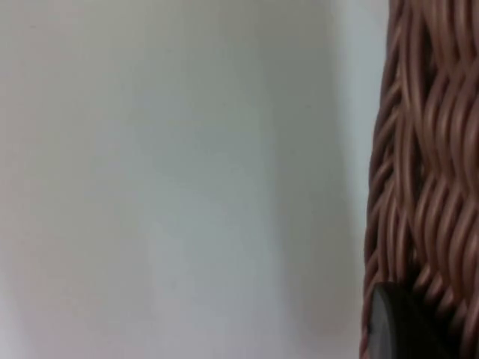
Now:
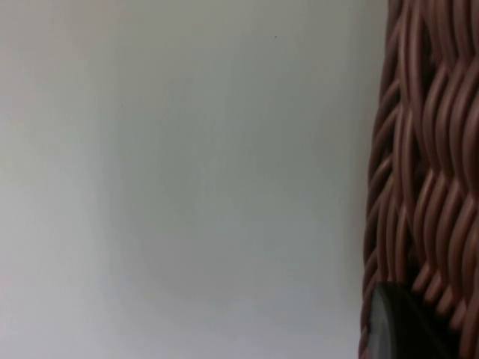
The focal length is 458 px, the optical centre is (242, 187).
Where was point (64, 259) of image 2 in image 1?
out of view
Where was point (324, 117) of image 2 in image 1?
[115, 208]
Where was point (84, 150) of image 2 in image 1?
out of view
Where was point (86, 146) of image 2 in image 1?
out of view
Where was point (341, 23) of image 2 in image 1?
[88, 107]
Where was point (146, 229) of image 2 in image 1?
out of view
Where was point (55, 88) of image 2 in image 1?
out of view
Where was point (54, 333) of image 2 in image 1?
out of view
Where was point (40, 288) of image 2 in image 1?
out of view
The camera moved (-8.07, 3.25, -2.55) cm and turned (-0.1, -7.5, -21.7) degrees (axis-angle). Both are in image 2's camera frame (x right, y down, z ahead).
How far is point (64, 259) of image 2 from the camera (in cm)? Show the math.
Match in image 1: out of view, so can't triangulate
Estimated depth ≈ 24.2 cm
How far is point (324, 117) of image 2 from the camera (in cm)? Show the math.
Match in image 1: (115, 208)
Lens distortion: small
Corrected for the turn = (115, 208) rotated by (0.1, 7.5, 21.7) degrees = (178, 171)
Shift in x = 178 - 324 = -146 px
Pixels from centre = 178 - 242 = -64 px
Depth = (focal length * move right - pixels from centre * move ahead) / shift = (458 * (-8.07) - (-64) * (-2.55)) / (-146) = (-3696.06 - 163.2) / (-146) = -3859.26 / (-146) = 26.4 cm
